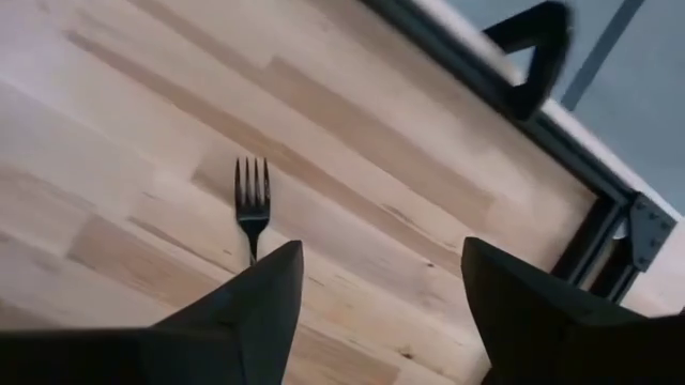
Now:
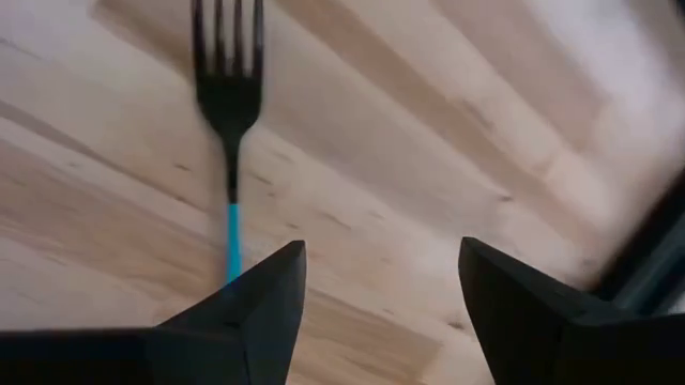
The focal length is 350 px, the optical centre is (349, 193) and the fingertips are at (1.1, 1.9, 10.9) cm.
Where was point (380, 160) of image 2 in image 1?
[339, 243]
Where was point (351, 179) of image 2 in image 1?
[322, 255]
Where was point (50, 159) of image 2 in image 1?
[163, 249]
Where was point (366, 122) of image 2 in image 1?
[329, 222]
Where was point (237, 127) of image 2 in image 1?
[256, 229]
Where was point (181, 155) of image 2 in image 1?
[227, 246]
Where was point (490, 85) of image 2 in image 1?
[405, 195]
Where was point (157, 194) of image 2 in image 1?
[214, 267]
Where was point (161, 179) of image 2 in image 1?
[216, 259]
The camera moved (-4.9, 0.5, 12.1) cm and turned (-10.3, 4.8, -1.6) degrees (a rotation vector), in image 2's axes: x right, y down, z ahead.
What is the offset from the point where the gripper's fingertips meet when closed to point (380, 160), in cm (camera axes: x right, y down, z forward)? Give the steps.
Same point in image 1: (339, 243)
Lens distortion: small
With the camera's turn undone = (339, 243) rotated by (10.3, -4.8, 1.6) degrees = (309, 179)
Parallax in x = 309 - 380 = -71 px
Pixels from centre = 309 - 349 = -40 px
Depth = (focal length * move right - pixels from centre * move ahead) / parallax = (350 * (-4.9) - (-40) * 12.1) / (-71) = (-1715 - (-484)) / (-71) = -1231 / (-71) = 17.3 cm
Right of the camera = (x - centre x) * depth / focal length = (380 - 349) * 17.3 / 350 = 1.5 cm
Down from the camera = (y - centre y) * depth / focal length = (160 - 193) * 17.3 / 350 = -1.6 cm
Offset = (right, down, depth) - fingertips = (1.5, -1.6, 17.3) - (1.1, 1.9, 10.9) = (0.4, -3.5, 6.4) cm
Between the fingers? no
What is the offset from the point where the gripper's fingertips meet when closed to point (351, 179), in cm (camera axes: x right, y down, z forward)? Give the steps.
Same point in image 1: (322, 255)
Lens distortion: small
With the camera's turn undone = (322, 255) rotated by (10.3, -4.8, 1.6) degrees = (292, 191)
Parallax in x = 292 - 351 = -59 px
Pixels from centre = 292 - 349 = -57 px
Depth = (focal length * move right - pixels from centre * move ahead) / parallax = (350 * (-4.9) - (-57) * 12.1) / (-59) = (-1715 - (-689.7)) / (-59) = -1025.3 / (-59) = 17.4 cm
Right of the camera = (x - centre x) * depth / focal length = (351 - 349) * 17.4 / 350 = 0.1 cm
Down from the camera = (y - centre y) * depth / focal length = (179 - 193) * 17.4 / 350 = -0.7 cm
Offset = (right, down, depth) - fingertips = (0.1, -0.7, 17.4) - (1.1, 1.9, 10.9) = (-1.0, -2.6, 6.5) cm
Between the fingers? no
